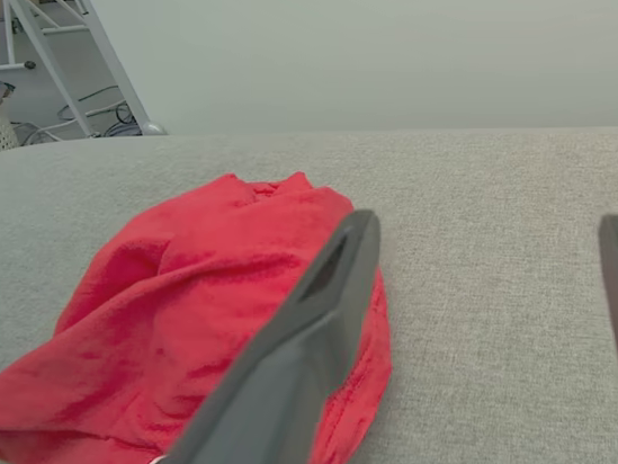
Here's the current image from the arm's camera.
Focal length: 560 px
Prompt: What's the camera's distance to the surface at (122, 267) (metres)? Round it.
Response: 0.28 m

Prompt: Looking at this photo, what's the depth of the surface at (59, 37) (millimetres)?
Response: 2665 mm

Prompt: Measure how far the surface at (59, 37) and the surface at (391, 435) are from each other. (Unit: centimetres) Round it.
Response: 281 cm

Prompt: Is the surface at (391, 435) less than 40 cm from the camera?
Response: yes

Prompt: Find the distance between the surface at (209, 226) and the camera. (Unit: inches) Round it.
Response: 11 in

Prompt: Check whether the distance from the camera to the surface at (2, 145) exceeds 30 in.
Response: yes

